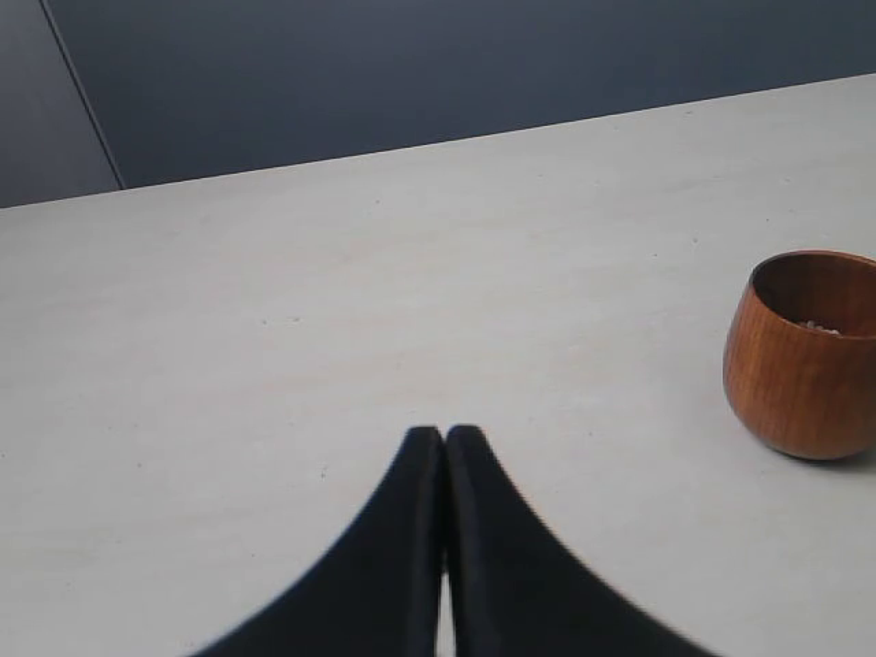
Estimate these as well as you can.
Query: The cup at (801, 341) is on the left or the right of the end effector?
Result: right
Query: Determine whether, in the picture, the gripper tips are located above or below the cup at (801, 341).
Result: below
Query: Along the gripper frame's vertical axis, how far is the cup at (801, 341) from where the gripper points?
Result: 0.040 meters down
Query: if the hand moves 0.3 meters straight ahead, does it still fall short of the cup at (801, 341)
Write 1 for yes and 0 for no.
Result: 0
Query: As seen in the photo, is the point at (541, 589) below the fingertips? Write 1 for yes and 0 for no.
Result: 1
